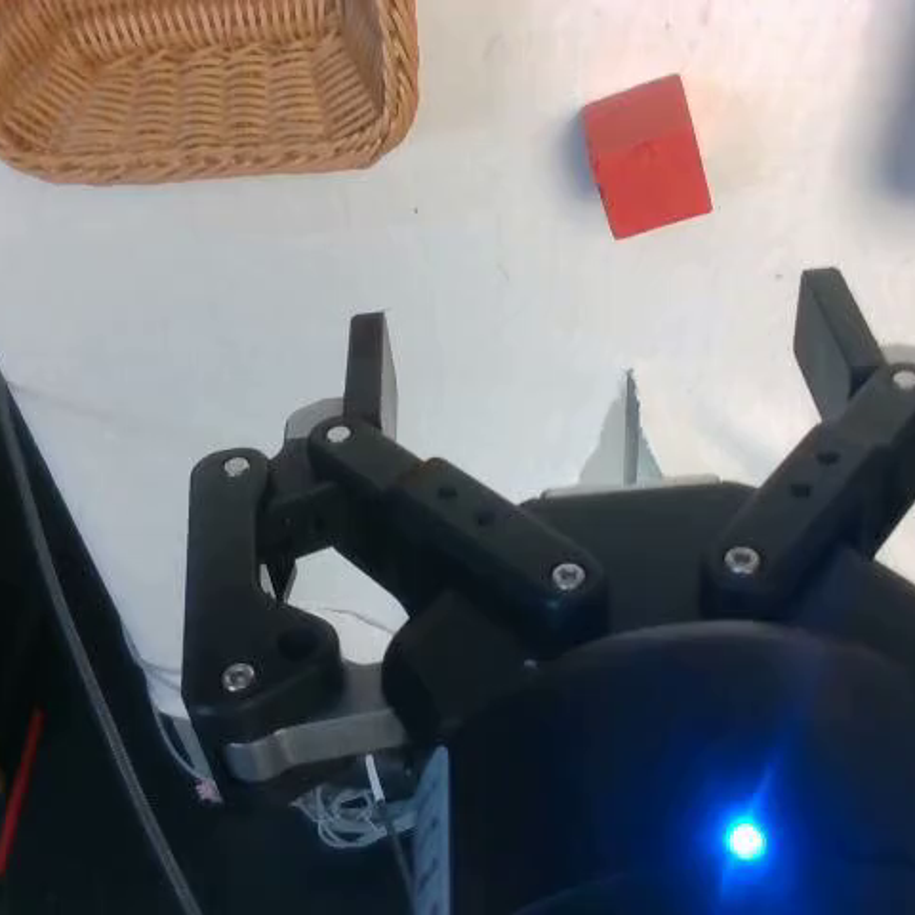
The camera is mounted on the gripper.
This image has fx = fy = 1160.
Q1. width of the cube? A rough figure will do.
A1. 48 mm

